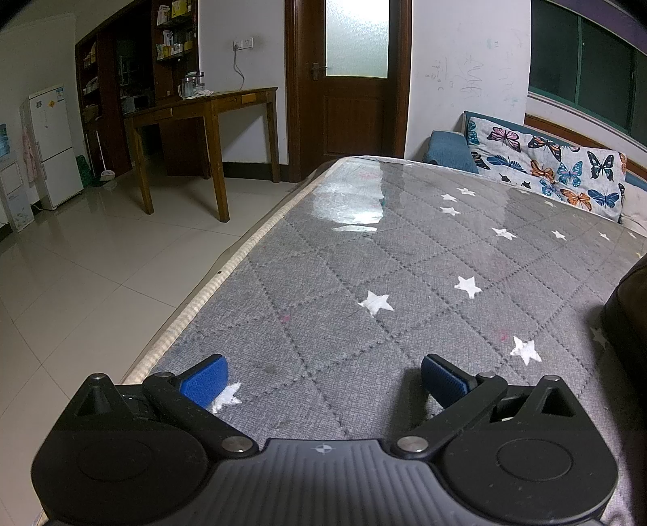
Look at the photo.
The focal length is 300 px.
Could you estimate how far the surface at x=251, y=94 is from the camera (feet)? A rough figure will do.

5 ft

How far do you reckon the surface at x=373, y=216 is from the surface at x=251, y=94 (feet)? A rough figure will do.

6 ft

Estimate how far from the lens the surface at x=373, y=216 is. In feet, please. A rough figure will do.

1 ft

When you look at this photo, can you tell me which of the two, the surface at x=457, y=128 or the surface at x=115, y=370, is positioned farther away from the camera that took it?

The surface at x=457, y=128

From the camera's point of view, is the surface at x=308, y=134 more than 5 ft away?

Yes

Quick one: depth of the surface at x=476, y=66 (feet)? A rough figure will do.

4 ft

